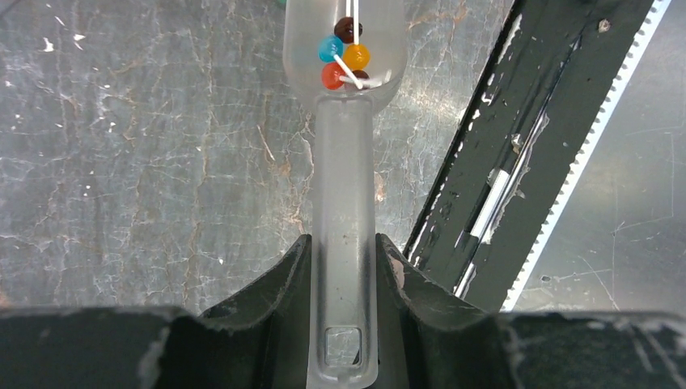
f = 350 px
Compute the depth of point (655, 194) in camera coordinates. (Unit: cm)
Approximately 35.5cm
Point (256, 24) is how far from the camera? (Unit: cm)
Approximately 29.7cm
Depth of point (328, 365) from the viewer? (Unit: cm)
Approximately 12.6cm
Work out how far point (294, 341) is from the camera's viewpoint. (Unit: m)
Approximately 0.081m
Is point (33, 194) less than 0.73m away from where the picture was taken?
Yes
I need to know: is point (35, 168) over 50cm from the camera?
No
